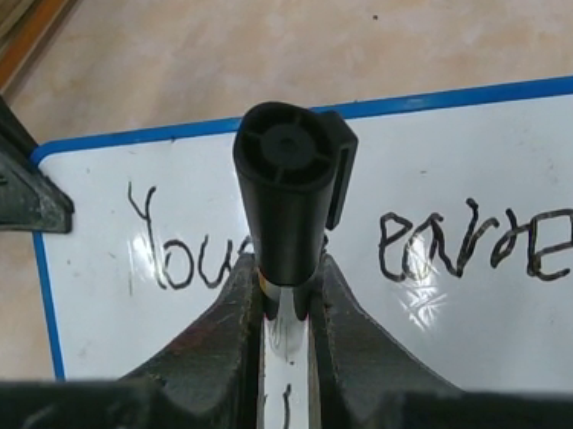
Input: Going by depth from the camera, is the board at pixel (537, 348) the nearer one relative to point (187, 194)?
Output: yes
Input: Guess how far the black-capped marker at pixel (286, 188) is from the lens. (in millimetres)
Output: It's roughly 73 millimetres from the lens.
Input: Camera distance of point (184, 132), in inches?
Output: I'd say 9.6 inches.
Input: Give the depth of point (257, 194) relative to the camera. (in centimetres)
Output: 7.6 centimetres or so.
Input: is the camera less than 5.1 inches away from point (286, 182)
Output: yes
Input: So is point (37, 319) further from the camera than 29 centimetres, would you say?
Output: yes
